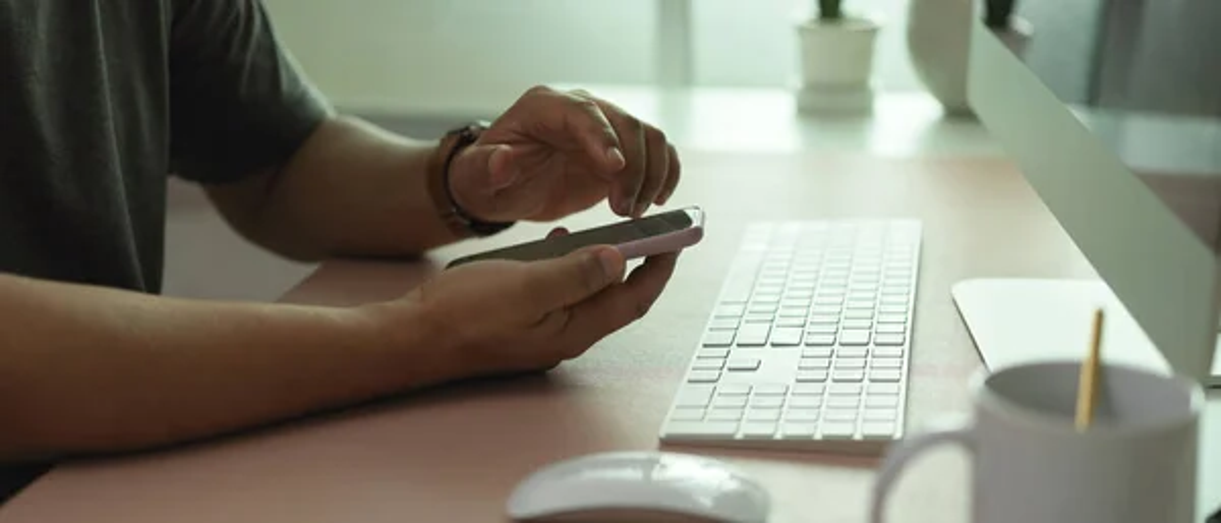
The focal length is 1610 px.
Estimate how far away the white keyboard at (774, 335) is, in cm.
93.9
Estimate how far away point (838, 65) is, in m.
1.689
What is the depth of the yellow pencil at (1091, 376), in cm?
56.6
